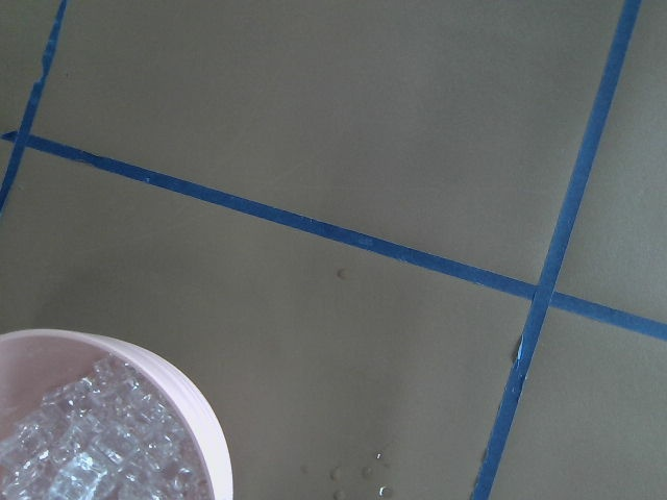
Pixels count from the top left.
the surface at (200, 21) camera distance: 0.359 meters.
viewer distance to the surface at (540, 307): 0.313 meters.
the surface at (560, 482) vs the surface at (132, 151) closest: The surface at (560, 482).
the surface at (242, 184) camera distance: 0.347 meters.
the surface at (375, 242) distance from viewpoint: 0.331 meters.
range to the surface at (399, 432): 0.322 meters.
